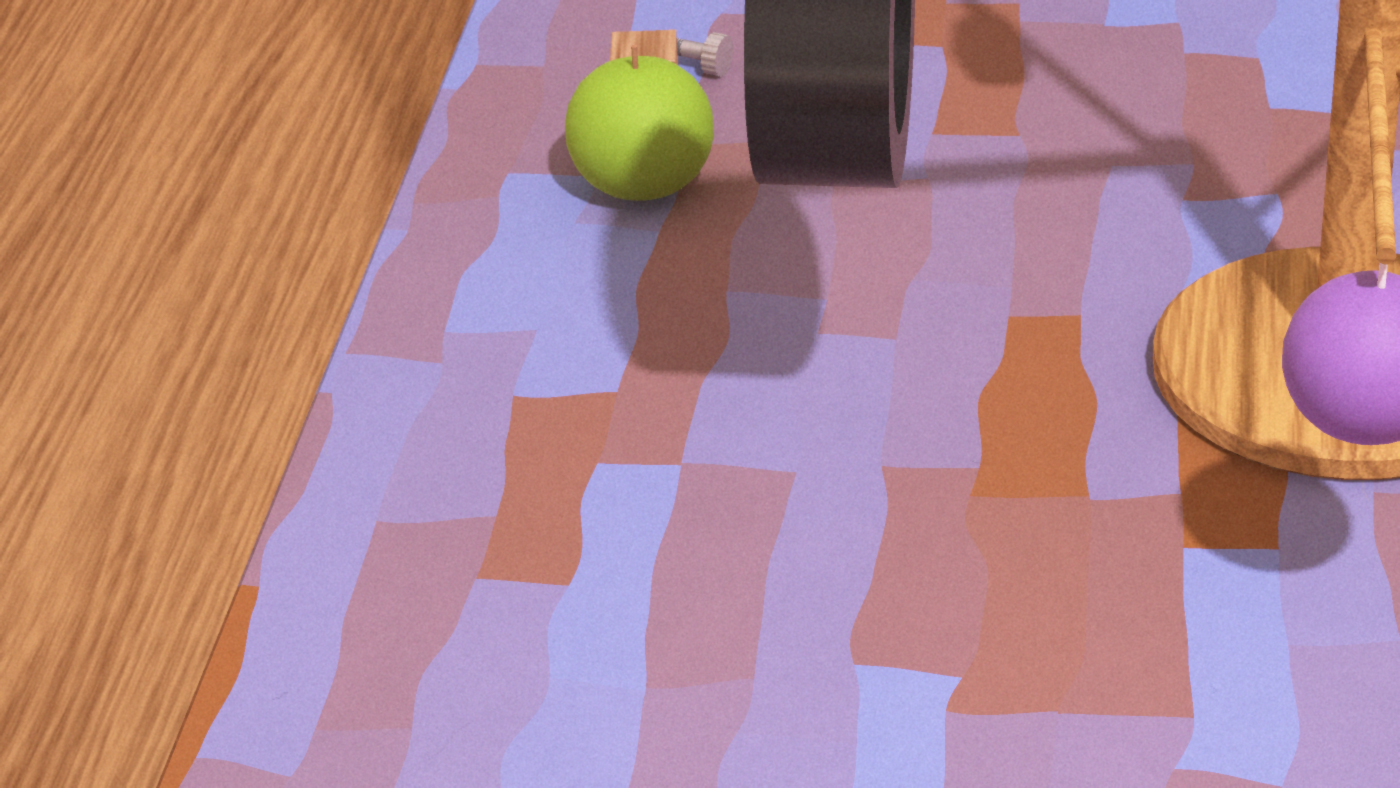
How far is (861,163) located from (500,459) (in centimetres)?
20.6

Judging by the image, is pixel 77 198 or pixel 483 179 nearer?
pixel 483 179

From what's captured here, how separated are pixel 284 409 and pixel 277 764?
1389mm

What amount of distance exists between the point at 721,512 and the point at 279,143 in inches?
65.76

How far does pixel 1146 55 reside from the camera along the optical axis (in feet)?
4.647

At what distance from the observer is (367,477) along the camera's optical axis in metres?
1.179

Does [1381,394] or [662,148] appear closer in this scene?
[1381,394]

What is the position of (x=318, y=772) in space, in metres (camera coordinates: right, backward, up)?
(-0.127, -1.044, -0.126)

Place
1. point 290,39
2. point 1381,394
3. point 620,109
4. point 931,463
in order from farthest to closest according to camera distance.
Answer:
1. point 290,39
2. point 620,109
3. point 931,463
4. point 1381,394

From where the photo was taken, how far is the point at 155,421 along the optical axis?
95.10 inches

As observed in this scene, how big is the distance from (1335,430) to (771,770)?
21.4cm

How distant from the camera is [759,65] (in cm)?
103.9

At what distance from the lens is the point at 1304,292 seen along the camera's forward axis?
1.227 m

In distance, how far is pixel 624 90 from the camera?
129.9cm

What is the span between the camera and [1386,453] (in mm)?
1141

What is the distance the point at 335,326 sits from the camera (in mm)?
2513

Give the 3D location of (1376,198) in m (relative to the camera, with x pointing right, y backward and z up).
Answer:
(0.218, -1.014, 0.063)
